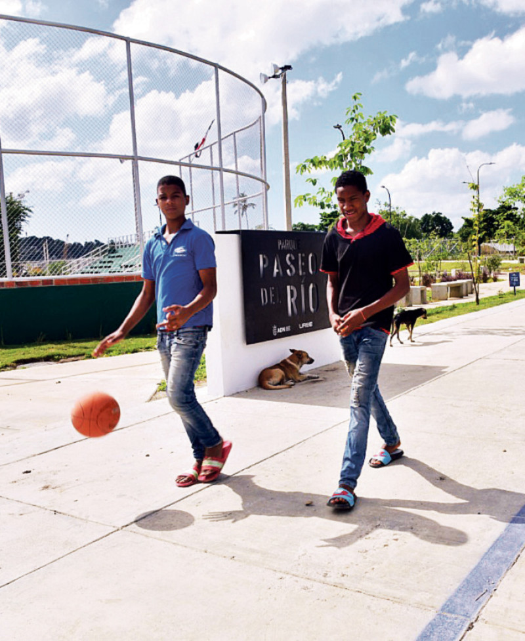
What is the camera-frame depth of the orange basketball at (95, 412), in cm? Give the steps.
Edge pixels: (70, 415), (120, 415)
Actual size across the view ~ 31.3 cm
Size in the image = 120 - 70 = 50 px
Focal length ~ 630 px
Distance = focal length * actual size / size in the image = 630 * 31.3 / 50 = 394.4 cm
